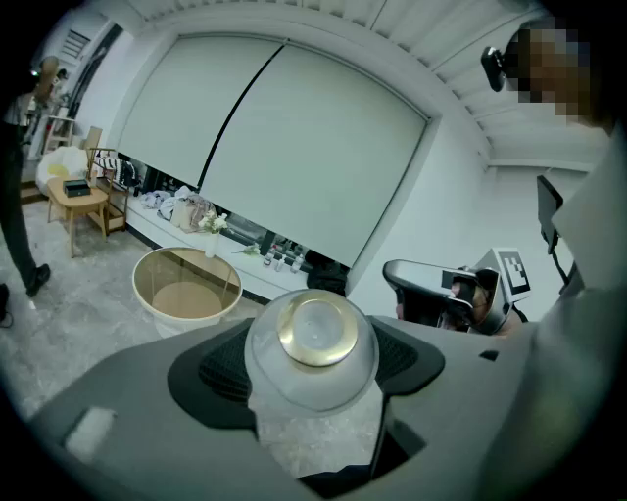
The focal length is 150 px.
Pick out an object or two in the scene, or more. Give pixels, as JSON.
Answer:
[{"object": "clear jar", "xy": [314, 353]}]

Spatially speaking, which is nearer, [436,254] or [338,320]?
[338,320]

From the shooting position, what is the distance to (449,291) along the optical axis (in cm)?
12.2

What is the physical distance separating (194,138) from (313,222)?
148.8 centimetres

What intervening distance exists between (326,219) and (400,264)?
127.5cm

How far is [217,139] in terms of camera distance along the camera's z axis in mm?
1066

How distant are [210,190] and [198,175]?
0.203 meters

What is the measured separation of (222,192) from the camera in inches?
48.60

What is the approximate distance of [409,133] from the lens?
1182mm

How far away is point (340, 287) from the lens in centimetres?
131.6

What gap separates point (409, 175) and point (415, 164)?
0.142 metres

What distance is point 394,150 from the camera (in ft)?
4.054

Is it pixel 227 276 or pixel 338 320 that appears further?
pixel 227 276

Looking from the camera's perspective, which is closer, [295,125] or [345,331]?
[345,331]

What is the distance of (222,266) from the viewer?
3.204ft

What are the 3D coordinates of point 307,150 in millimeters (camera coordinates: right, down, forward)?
(-57, -874, 1191)

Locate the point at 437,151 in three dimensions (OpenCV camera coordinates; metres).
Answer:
(1.235, -0.962, 1.061)

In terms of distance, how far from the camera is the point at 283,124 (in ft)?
3.598
